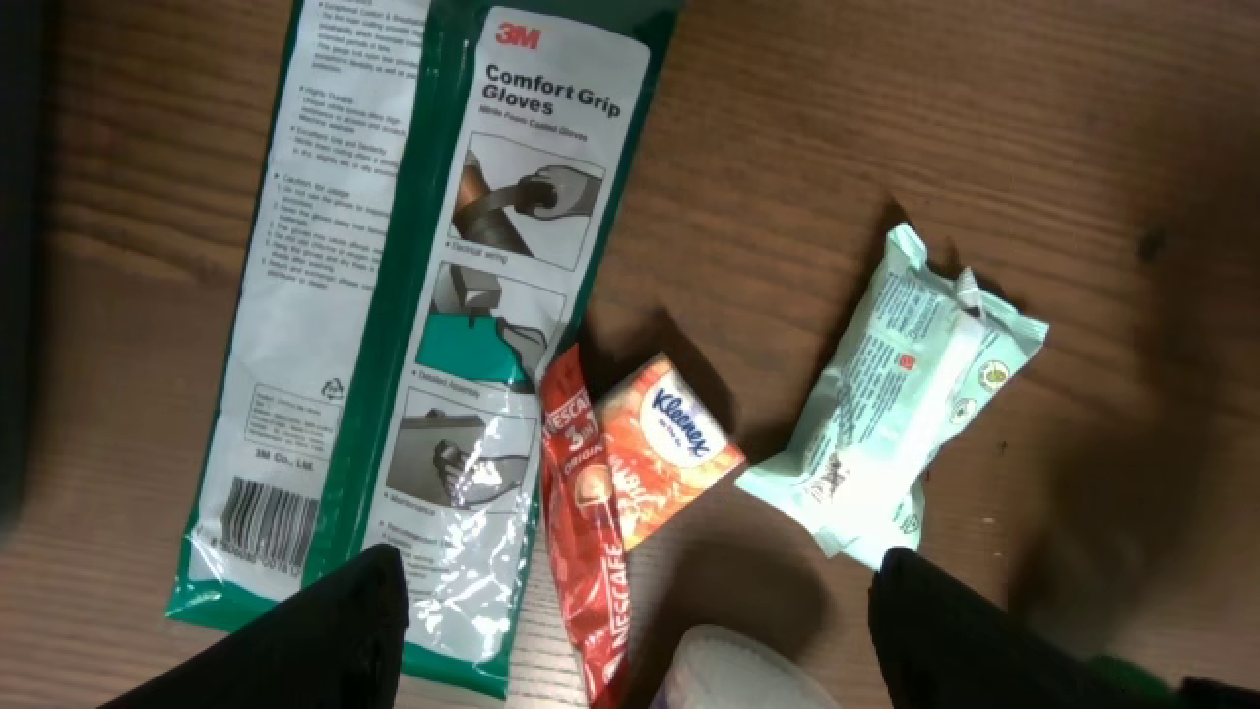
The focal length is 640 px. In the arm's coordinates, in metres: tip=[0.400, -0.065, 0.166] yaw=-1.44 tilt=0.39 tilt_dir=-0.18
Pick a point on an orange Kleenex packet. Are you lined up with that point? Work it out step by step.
Orange Kleenex packet: at (672, 451)
Where the gripper would land: (585, 418)
Offset right in the image: about 0.034 m
Offset up in the image: about -0.016 m
Image right, in the arm's axes = (cos(yaw), sin(yaw)) = (cos(-1.44), sin(-1.44)) = (0.130, -0.991)
Image up, in the arm's axes = (-sin(yaw), cos(yaw)) = (0.991, 0.130)
Move = offset right * image right + offset up * image up = 0.034 * (0.130, -0.991) + (-0.016) * (0.991, 0.130) = (-0.011, -0.036) m
Goal = tip + move = (0.400, -0.065) + (-0.011, -0.036) = (0.389, -0.101) m
Length of the move = sqrt((-0.011)^2 + (-0.036)^2) = 0.038 m
Lined up (within 0.02 m)? 0.038 >= 0.02, so no
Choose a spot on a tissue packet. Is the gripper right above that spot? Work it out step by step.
Tissue packet: at (938, 343)
Where the gripper would land: (585, 418)
Offset right in the image: about 0.137 m
Offset up in the image: about 0.026 m
Image right, in the arm's axes = (cos(yaw), sin(yaw)) = (cos(-1.44), sin(-1.44)) = (0.130, -0.991)
Image up, in the arm's axes = (-sin(yaw), cos(yaw)) = (0.991, 0.130)
Move = offset right * image right + offset up * image up = 0.137 * (0.130, -0.991) + 0.026 * (0.991, 0.130) = (0.044, -0.132) m
Goal = tip + move = (0.400, -0.065) + (0.044, -0.132) = (0.444, -0.197) m
Length of the move = sqrt(0.044^2 + (-0.132)^2) = 0.139 m
Lined up (within 0.02 m)? 0.139 >= 0.02, so no
